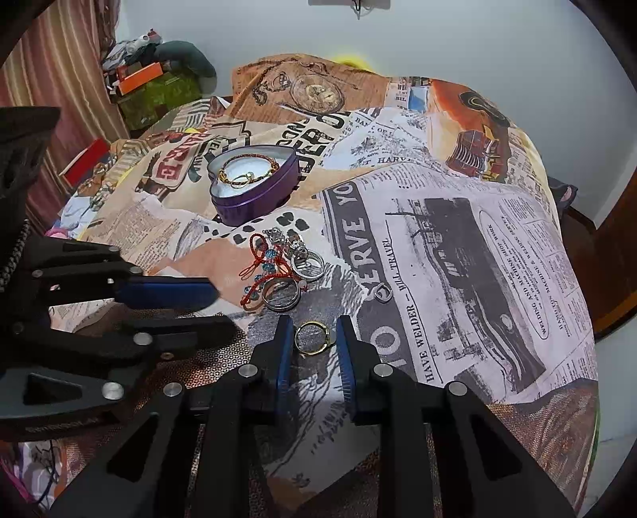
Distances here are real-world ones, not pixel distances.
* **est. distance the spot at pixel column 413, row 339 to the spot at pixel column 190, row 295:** 12.1 centimeters
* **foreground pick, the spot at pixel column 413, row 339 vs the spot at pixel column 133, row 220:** the spot at pixel column 413, row 339
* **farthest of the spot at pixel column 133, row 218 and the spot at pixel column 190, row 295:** the spot at pixel column 133, row 218
